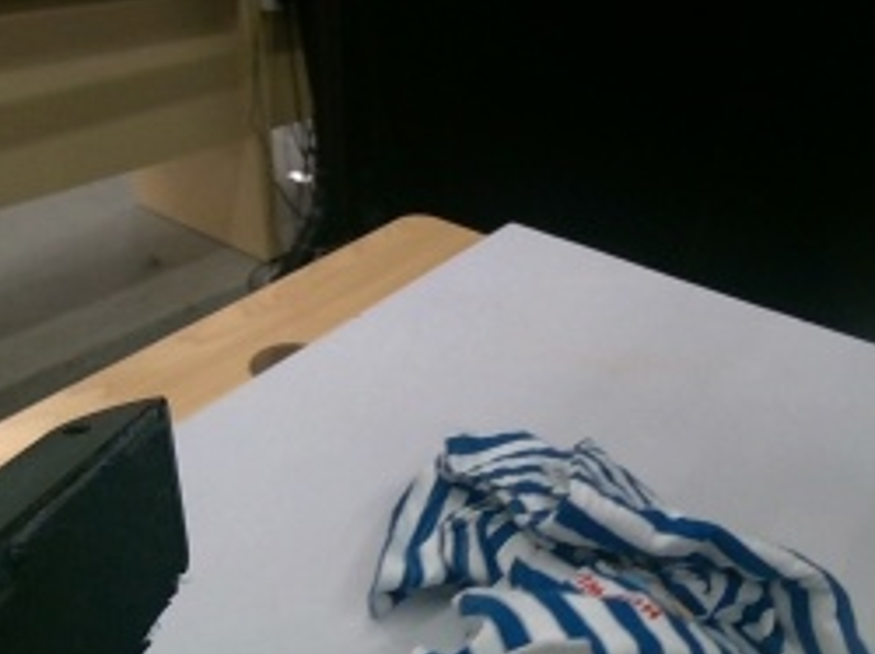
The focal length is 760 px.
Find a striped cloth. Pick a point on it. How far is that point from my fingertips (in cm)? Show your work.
Where the fingertips would meet: pixel (544, 426), depth: about 11.2 cm
Striped cloth: pixel (530, 526), depth: about 28.4 cm
Ahead = object depth - fingertip depth = 28.4 - 11.2 = 17.2 cm
Right of the fingertips: about 1.0 cm
Down from the fingertips: about 4.0 cm
Straight-line distance = sqrt(ahead^2 + right^2 + down^2) = sqrt(17.2^2 + 1.0^2 + 4.0^2) = 17.7 cm
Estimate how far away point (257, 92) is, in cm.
171.1
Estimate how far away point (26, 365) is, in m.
1.584
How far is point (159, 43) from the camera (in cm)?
150.2
